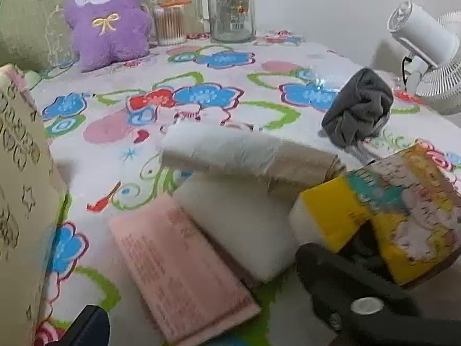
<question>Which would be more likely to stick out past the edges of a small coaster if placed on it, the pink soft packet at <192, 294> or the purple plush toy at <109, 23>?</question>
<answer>the purple plush toy</answer>
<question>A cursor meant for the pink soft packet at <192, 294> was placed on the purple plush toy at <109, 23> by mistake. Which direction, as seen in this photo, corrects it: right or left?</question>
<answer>right</answer>
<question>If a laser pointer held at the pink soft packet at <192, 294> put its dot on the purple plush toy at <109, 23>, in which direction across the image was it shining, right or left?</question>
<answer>left</answer>
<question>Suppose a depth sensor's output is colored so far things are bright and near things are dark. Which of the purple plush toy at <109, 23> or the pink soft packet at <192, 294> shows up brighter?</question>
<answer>the purple plush toy</answer>
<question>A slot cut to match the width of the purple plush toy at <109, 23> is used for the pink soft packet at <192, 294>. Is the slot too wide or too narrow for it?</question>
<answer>too wide</answer>
